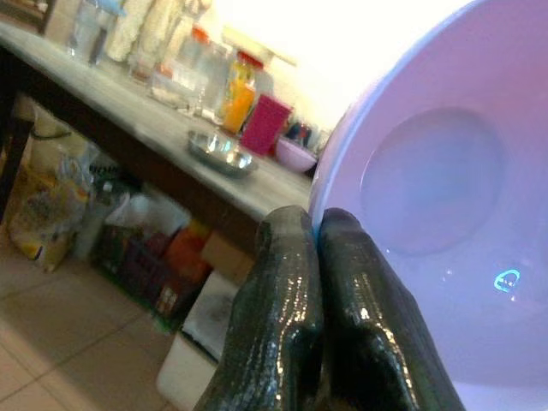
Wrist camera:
Q: Given the bowl located at (437, 187) and the point at (108, 199), return the one closer to the camera.
A: That's the bowl located at (437, 187).
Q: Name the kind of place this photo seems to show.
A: a cluttered kitchen
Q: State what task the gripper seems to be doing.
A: The gripper seems to be holding a bowl by its rim, perhaps to move it.
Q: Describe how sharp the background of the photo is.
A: blurry and out of focus
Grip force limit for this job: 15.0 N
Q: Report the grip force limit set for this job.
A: 15.0 N
Q: Which is closer: the point at (285, 179), the point at (205, 143)?
A: The nearer one is the point at (205, 143).
Q: Range to the point at (454, 129)?
A: About 129 mm from the camera.
